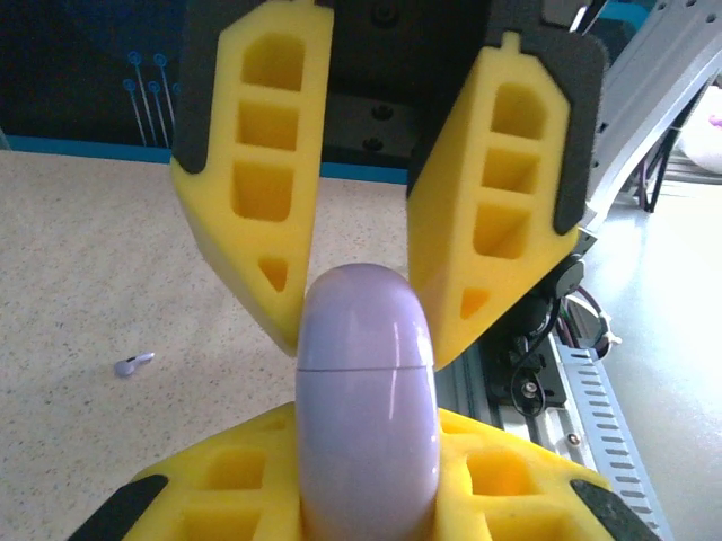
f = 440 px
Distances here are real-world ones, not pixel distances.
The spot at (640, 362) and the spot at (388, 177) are 16 inches apart.
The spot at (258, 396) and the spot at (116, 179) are 16 inches apart.
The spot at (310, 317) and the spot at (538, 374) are 15 inches apart.
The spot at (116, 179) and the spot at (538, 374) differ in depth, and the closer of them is the spot at (538, 374).
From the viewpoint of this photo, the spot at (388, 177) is 27 inches away.
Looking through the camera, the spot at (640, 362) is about 17 inches away.
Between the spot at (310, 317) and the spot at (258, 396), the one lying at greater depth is the spot at (258, 396).
